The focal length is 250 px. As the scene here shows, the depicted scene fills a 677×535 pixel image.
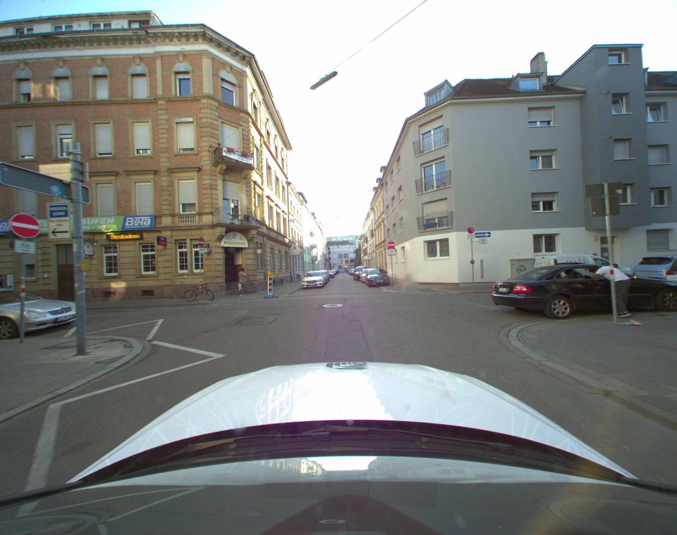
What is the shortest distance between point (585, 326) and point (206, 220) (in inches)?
712

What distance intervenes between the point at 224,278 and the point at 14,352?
11.2 metres

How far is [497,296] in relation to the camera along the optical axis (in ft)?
25.2

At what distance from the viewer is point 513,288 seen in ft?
22.9

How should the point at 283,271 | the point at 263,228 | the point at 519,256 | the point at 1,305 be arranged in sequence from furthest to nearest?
1. the point at 283,271
2. the point at 263,228
3. the point at 519,256
4. the point at 1,305

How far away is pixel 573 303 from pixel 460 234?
9.83 metres

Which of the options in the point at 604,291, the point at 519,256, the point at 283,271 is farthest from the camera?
the point at 283,271

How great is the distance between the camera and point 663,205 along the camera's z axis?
643 inches

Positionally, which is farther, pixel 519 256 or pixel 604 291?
pixel 519 256

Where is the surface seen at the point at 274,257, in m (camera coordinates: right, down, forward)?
(-6.49, -0.78, 24.03)

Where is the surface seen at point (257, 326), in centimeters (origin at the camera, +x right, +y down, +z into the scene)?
(-235, 162, 692)

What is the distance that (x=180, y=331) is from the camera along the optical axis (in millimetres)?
6948

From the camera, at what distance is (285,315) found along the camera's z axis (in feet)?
26.9

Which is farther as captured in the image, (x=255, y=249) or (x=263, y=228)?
(x=263, y=228)

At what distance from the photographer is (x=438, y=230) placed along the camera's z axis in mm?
16850

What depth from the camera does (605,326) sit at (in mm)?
5346

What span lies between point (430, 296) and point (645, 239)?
1598cm

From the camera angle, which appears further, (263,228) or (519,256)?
(263,228)

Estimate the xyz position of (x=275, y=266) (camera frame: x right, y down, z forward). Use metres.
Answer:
(-6.44, 0.01, 23.99)

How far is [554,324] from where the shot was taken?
20.0 feet

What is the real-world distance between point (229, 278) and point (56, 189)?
1393 centimetres

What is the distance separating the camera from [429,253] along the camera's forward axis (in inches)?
711

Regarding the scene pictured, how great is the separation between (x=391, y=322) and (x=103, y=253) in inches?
768
